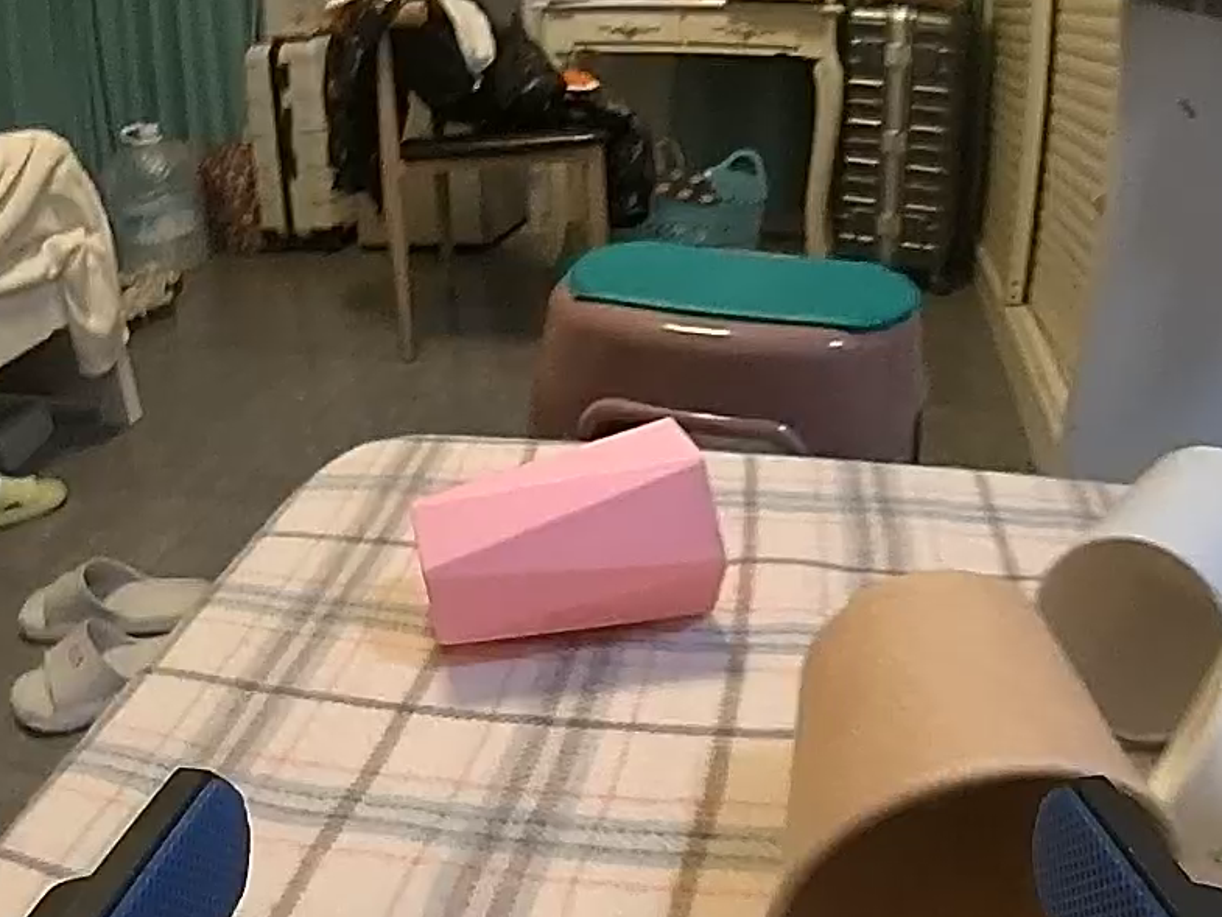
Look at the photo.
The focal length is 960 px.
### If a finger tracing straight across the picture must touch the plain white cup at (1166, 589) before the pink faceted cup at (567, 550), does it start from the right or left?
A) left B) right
B

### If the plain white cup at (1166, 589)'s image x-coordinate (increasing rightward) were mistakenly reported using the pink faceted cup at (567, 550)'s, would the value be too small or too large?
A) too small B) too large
A

